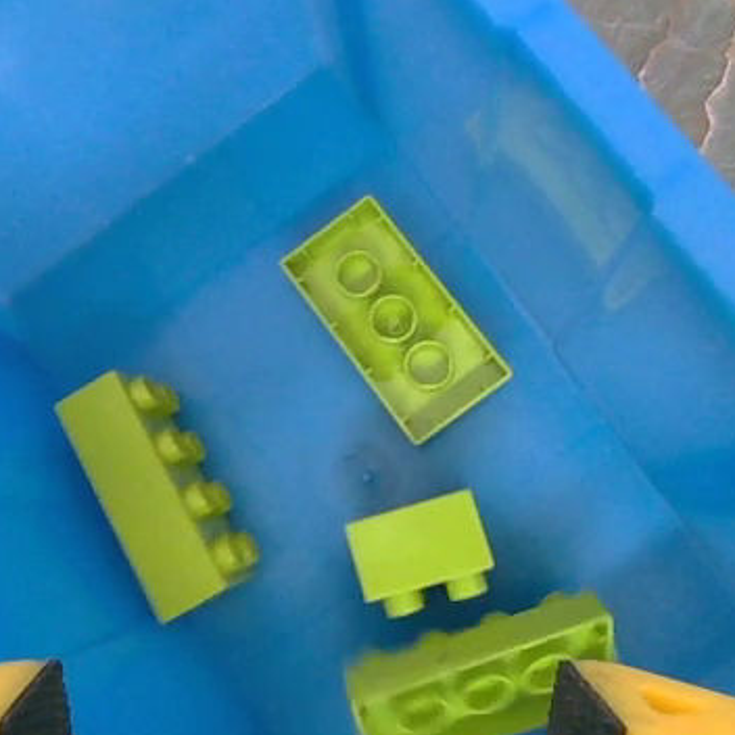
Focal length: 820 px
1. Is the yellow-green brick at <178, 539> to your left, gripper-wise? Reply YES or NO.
YES
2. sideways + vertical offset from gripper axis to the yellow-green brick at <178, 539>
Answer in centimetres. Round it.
left: 3 centimetres / down: 5 centimetres
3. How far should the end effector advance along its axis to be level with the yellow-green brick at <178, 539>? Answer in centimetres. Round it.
10 centimetres
